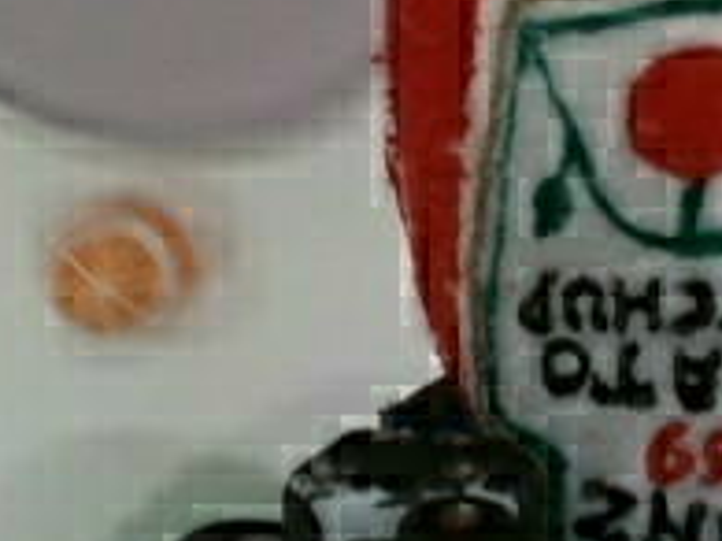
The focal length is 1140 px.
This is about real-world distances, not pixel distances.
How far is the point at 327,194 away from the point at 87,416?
4.61 inches

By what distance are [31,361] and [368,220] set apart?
0.430 feet

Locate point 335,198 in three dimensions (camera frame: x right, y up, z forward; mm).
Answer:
(-10, 27, 424)

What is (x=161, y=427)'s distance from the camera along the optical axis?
0.42m

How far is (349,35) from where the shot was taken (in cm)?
41.7

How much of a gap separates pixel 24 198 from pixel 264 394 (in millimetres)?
113

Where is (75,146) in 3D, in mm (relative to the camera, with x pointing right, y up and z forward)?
(-104, 46, 428)

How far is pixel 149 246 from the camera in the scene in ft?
1.39

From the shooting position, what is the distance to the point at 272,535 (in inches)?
4.20

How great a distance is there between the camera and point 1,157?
43.0 cm

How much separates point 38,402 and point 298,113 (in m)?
0.14

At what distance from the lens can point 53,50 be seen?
0.43 m

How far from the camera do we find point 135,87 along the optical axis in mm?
426

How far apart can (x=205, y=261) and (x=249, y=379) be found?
0.05m

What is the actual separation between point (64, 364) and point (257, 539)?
0.34 metres

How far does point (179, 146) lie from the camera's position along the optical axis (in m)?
0.43

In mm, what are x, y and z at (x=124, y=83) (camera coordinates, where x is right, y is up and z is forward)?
(-87, 69, 426)

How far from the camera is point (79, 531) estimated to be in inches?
16.69
